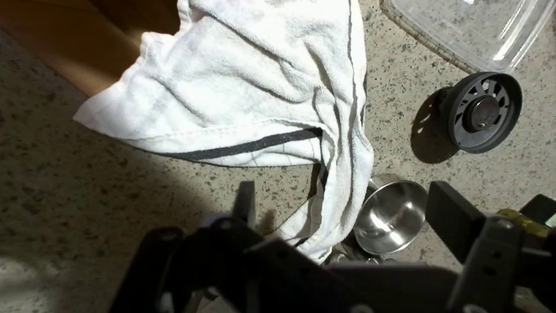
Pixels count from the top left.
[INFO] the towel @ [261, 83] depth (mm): 339
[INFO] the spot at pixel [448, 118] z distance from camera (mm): 367
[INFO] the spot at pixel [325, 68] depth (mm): 345
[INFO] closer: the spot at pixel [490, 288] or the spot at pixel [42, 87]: spot at pixel [490, 288]
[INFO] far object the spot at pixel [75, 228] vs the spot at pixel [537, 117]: spot at pixel [537, 117]
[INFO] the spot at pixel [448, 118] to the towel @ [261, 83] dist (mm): 218
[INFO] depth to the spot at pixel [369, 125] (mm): 405
